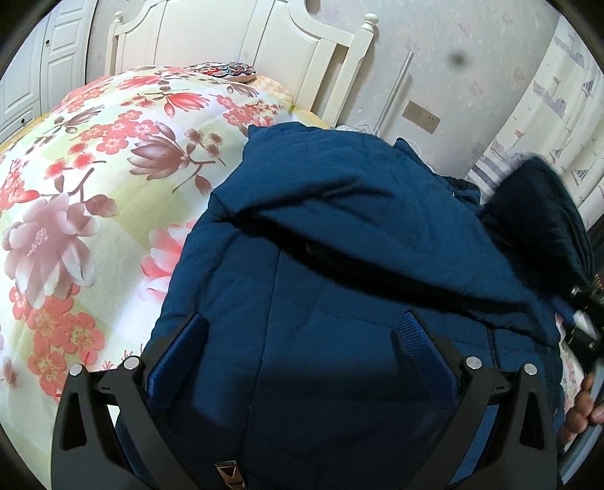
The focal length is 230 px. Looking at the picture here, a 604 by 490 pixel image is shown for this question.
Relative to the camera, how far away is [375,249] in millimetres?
134

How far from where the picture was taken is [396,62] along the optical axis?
71.4 centimetres

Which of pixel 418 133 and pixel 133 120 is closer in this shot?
pixel 133 120

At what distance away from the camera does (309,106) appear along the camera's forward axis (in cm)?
92.2

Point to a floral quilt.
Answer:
(94, 189)

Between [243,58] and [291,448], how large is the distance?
1.242 m

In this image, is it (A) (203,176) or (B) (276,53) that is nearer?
(A) (203,176)

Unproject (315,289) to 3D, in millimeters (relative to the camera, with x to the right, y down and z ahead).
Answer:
(7, 25, 142)

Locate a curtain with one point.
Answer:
(547, 113)

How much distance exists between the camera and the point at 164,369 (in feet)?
0.225

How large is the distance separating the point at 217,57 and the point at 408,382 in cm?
130.6

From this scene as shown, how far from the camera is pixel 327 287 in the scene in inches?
5.74

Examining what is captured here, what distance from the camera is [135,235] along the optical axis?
0.416 ft

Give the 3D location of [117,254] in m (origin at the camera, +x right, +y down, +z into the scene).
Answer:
(-0.118, 0.003, 0.113)

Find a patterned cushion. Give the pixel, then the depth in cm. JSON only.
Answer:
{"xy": [227, 72], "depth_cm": 60.5}

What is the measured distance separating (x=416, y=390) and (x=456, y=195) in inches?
12.16

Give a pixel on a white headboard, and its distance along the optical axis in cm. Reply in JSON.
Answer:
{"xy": [279, 49], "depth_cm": 74.3}

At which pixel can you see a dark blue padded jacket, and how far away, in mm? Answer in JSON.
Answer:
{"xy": [359, 264], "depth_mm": 139}

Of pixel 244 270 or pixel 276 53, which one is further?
pixel 276 53

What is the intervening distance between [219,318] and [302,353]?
1.83 inches

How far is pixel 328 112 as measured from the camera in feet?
3.023

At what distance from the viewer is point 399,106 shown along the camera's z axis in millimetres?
865
